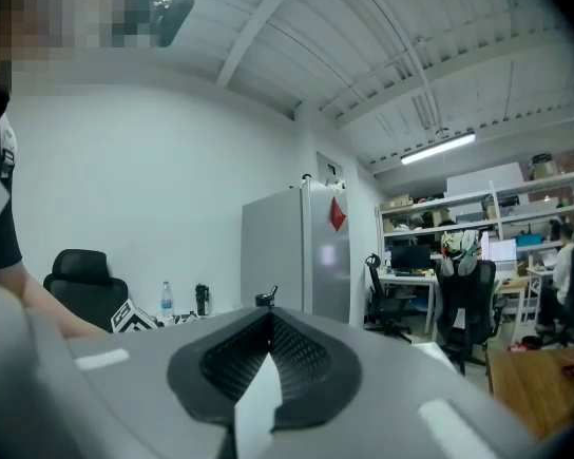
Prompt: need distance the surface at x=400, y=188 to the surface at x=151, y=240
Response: 4.082 m

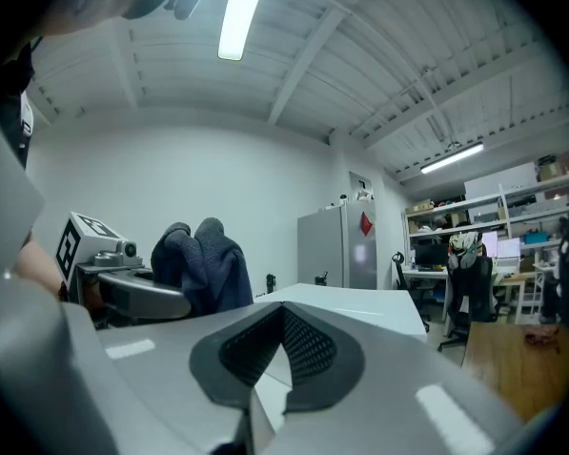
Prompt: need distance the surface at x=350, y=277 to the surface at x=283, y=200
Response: 0.962 m

